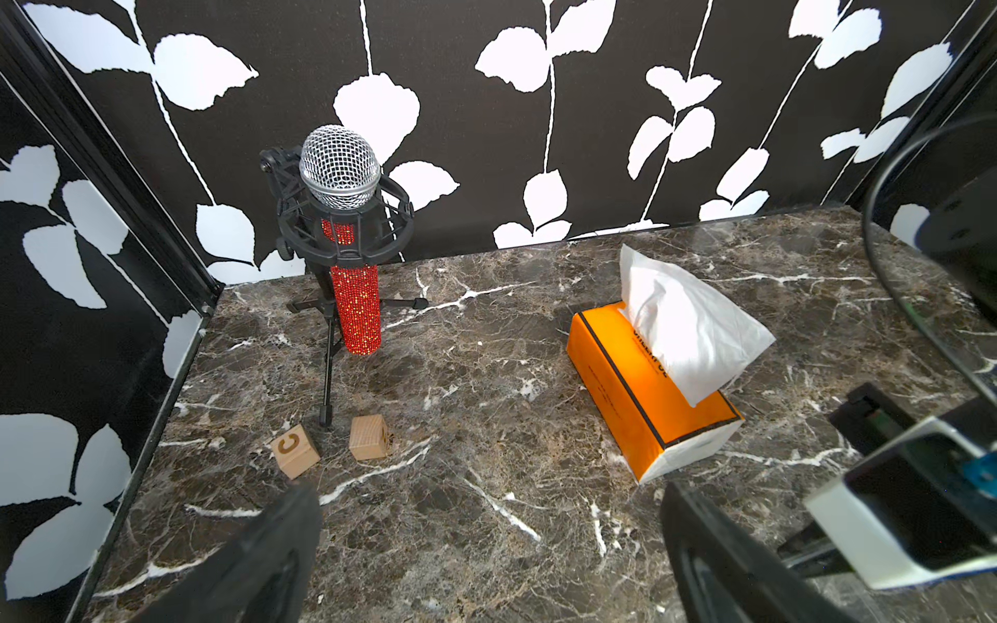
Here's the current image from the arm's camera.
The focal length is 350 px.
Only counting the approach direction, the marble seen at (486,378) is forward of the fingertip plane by 272 mm.
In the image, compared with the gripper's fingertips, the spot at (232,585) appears lower.
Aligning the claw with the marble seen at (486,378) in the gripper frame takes 4 mm left and 176 mm down.
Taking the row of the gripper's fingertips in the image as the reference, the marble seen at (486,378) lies above it.
